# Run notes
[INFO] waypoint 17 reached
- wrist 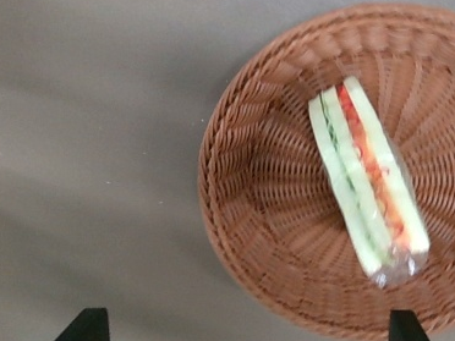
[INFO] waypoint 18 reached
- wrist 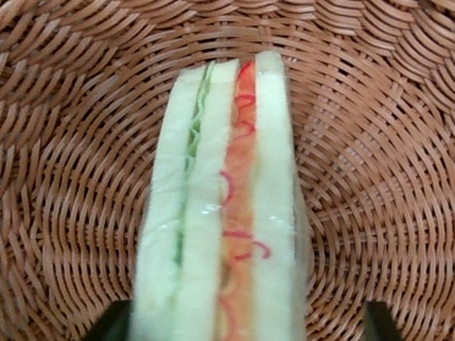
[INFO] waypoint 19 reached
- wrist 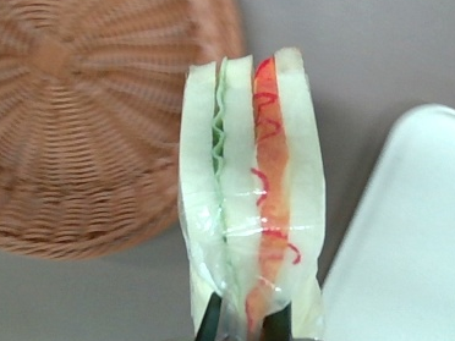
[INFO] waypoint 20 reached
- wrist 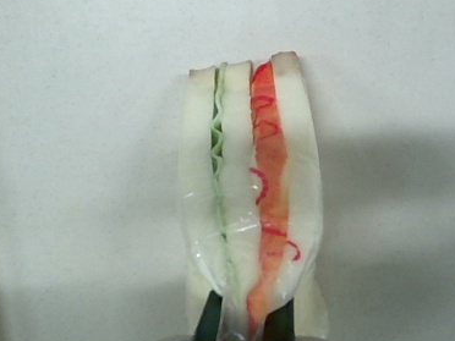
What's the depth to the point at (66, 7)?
8.2 inches, roughly.
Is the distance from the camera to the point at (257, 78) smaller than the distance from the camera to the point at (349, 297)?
Yes
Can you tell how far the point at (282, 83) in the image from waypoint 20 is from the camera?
It's 6.9 inches away.
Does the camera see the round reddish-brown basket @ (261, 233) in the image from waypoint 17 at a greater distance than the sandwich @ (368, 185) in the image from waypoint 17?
Yes
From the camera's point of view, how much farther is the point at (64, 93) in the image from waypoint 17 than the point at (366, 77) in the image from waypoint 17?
Approximately 2.6 inches.
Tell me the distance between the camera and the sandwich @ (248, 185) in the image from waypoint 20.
Looks like 6.1 inches.
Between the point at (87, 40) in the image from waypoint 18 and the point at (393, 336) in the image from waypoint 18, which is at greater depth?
Looks like the point at (87, 40) in the image from waypoint 18.
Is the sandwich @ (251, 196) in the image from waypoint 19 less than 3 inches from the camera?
No
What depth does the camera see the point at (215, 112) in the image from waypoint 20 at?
It's 6.9 inches away.
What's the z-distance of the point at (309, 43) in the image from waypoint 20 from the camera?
Close to 7.8 inches.
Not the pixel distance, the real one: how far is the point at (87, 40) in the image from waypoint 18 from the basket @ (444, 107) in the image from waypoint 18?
roughly 6.3 inches
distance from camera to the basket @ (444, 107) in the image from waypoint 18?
That's 8.0 inches.
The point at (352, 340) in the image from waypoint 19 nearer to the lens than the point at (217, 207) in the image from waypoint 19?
No
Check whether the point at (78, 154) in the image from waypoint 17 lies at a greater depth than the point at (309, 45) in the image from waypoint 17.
Yes
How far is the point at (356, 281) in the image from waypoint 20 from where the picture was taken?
Roughly 8.5 inches from the viewpoint.
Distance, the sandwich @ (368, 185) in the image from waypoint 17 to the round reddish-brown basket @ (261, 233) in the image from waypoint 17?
It's about 5.5 inches.
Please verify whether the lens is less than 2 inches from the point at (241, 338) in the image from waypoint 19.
No
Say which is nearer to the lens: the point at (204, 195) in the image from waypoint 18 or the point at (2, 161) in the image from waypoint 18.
The point at (204, 195) in the image from waypoint 18 is nearer.
